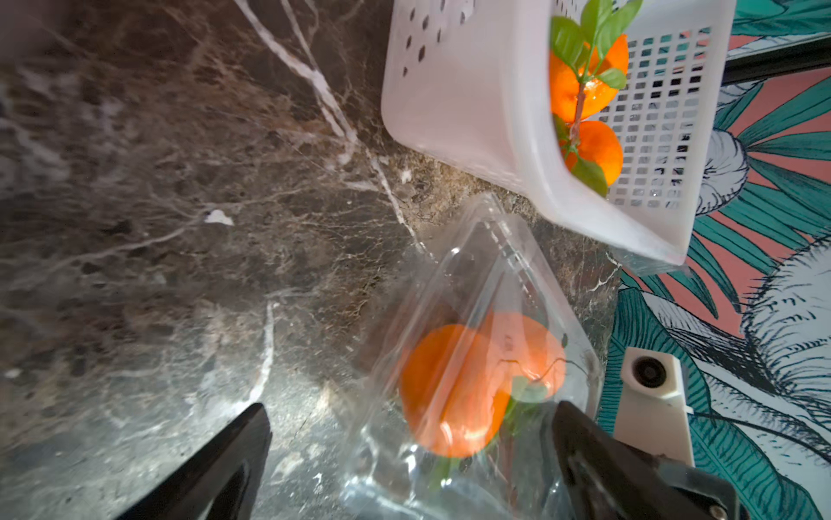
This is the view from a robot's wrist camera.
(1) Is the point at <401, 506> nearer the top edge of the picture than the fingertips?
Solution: No.
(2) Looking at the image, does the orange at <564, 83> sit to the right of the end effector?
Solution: yes
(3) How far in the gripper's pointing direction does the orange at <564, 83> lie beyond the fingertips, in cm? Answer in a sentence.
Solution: Ignoring sideways offset, the orange at <564, 83> is ahead of the fingertips along the gripper's pointing direction by 17 cm.
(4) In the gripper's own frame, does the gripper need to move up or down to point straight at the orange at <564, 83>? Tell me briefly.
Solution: Move the gripper up.
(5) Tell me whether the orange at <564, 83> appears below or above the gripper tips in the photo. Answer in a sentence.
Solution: In the photo, the orange at <564, 83> is above the gripper tips.
